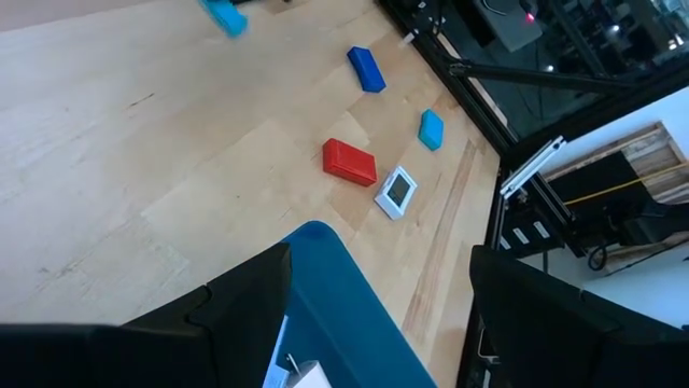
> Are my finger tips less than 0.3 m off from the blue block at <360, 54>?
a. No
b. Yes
a
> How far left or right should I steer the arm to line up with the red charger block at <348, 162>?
0.011 m left
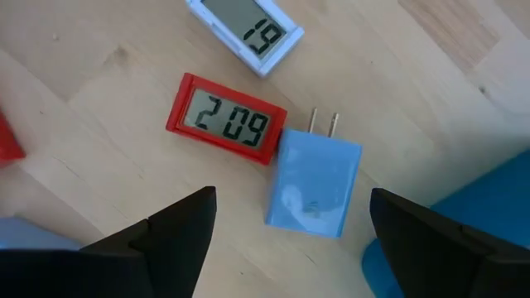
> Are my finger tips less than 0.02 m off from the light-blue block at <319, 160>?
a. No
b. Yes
a
